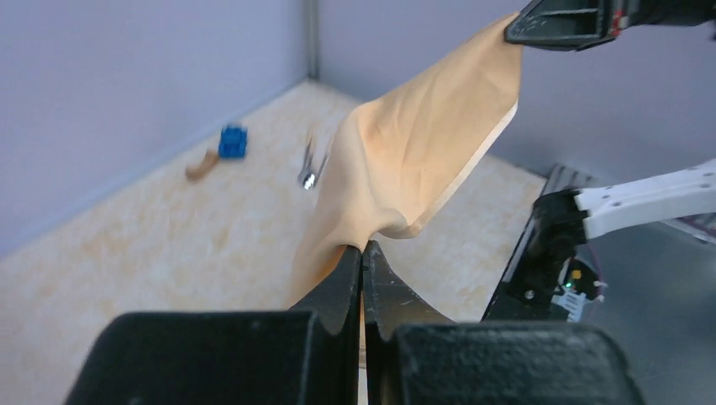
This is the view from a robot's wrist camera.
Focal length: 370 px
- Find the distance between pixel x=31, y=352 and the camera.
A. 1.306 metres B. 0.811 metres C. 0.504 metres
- C
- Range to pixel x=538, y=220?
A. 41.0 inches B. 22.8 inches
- B
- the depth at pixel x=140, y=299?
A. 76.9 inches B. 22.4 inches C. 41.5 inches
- B
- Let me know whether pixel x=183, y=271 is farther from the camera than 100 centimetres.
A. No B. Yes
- A
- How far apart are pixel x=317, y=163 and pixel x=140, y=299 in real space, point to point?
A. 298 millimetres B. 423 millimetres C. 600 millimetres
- B
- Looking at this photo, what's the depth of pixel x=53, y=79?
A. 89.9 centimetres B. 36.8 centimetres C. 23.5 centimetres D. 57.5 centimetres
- D
